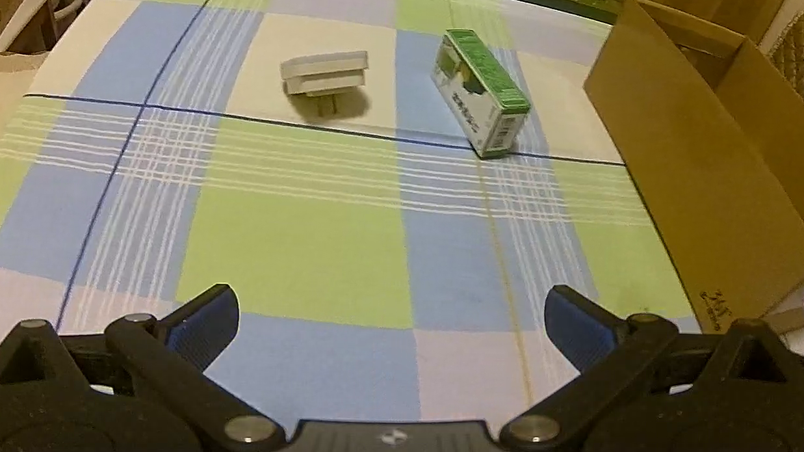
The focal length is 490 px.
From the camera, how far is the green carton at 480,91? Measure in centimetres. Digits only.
39.4
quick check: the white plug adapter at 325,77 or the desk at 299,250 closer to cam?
desk
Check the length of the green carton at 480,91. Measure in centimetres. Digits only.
12.3
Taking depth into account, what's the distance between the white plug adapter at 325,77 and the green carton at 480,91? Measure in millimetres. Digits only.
127
